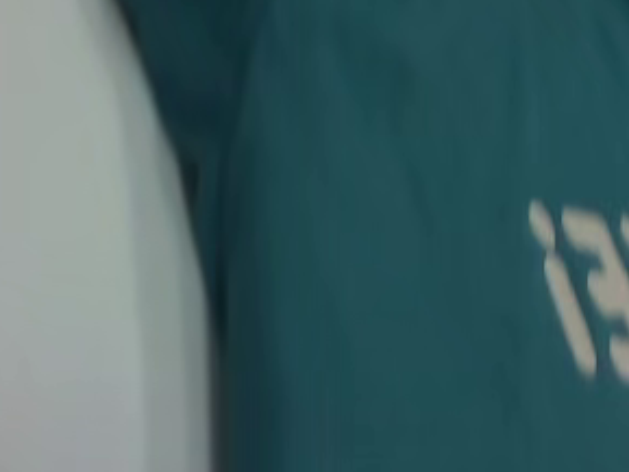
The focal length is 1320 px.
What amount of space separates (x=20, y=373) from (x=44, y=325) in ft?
0.037

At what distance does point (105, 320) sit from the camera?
230mm

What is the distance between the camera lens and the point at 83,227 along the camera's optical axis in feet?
0.774

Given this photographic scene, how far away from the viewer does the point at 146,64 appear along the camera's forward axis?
27.3 centimetres

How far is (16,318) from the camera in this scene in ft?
0.704

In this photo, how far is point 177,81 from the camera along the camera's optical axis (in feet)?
0.892

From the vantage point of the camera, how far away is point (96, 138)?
249 mm

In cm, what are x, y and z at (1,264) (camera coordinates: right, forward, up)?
(-5.1, 21.7, -0.5)

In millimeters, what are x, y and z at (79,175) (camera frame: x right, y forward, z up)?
(-43, 241, 11)

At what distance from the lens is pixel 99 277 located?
0.764ft

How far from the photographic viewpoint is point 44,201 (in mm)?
231

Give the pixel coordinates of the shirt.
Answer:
(464, 112)
